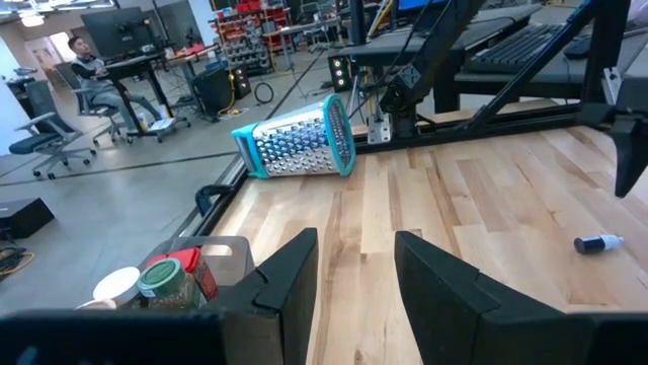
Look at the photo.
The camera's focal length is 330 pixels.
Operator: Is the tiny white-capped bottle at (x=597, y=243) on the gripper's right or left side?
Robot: right
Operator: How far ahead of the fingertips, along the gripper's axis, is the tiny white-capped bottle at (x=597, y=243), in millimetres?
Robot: 235 mm
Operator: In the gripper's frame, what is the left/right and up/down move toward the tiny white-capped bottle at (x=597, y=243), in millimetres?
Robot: right by 302 mm, then down by 136 mm
